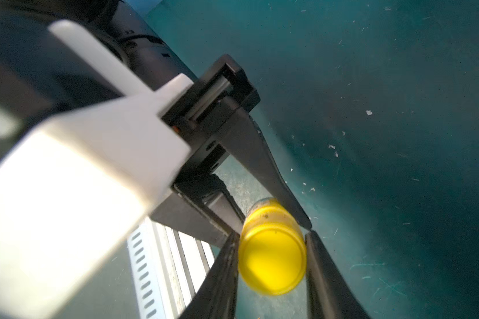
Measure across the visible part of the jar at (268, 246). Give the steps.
Physical span ≈ 3.0 cm
Opposite edges: (238, 246), (306, 246)
Span in pixels = 306 − 238 = 68 px
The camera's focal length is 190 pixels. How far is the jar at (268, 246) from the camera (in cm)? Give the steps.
Distance from the camera = focal length × physical span ÷ span in pixels = 190 × 3.0 ÷ 68 = 8.4 cm
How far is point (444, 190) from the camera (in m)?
0.196
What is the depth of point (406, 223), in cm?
19.9
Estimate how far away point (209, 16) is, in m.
0.388
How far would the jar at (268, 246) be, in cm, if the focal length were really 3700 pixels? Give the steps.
Distance from the camera = focal length × physical span ÷ span in pixels = 3700 × 3.0 ÷ 68 = 163.2 cm
